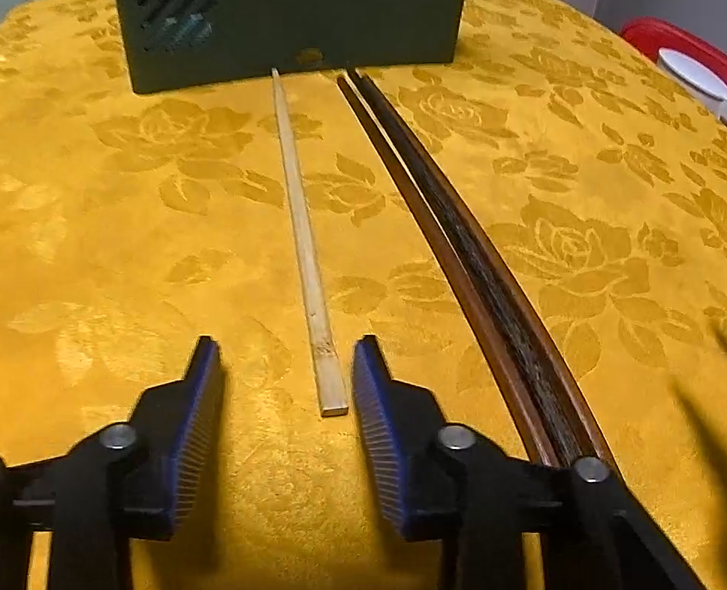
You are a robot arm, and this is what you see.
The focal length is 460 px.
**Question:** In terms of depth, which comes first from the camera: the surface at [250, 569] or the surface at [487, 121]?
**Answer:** surface at [250, 569]

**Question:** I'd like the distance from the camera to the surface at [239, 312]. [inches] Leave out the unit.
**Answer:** 5.7

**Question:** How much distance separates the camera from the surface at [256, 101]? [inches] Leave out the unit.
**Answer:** 8.8

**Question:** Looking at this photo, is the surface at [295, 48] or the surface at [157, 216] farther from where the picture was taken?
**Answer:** surface at [295, 48]

